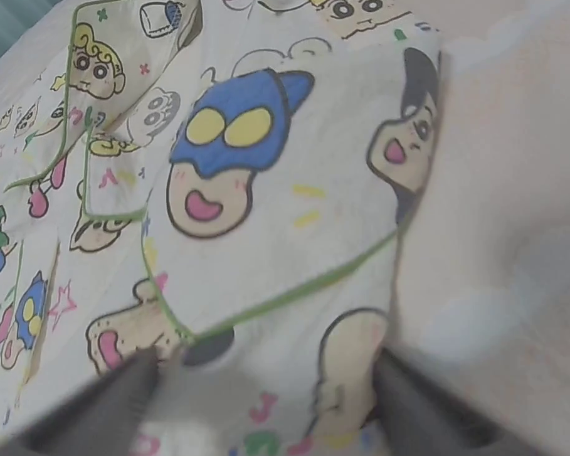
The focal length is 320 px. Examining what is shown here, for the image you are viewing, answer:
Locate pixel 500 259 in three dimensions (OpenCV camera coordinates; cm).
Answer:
(5.9, 1.0, 8.1)

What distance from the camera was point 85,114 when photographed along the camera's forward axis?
6.57 inches

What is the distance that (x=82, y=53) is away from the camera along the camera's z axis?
6.25 inches

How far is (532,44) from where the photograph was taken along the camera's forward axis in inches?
4.00

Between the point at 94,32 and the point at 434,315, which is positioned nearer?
the point at 434,315

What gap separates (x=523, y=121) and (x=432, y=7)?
0.259ft

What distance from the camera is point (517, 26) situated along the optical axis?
0.107m

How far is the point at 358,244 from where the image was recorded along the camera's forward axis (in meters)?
0.089

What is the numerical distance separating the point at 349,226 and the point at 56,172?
0.173m

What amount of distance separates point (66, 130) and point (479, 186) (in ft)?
0.685

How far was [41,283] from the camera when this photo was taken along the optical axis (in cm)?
13.3

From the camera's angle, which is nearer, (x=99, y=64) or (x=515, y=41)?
(x=515, y=41)

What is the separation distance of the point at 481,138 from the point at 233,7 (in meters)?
0.135

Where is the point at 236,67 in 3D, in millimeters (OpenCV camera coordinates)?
(-22, -75, 139)

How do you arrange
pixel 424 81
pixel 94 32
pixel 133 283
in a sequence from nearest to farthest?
1. pixel 424 81
2. pixel 133 283
3. pixel 94 32

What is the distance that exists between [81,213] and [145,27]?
13.2 centimetres

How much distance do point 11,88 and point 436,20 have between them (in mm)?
627

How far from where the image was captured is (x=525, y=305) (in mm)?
75

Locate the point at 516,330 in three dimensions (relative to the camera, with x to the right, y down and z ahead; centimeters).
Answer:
(5.9, 2.7, 7.3)

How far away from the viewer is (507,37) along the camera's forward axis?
10.7 centimetres

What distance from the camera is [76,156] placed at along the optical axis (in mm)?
161

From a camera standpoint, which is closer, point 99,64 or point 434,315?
point 434,315

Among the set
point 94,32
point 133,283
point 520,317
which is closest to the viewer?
point 520,317
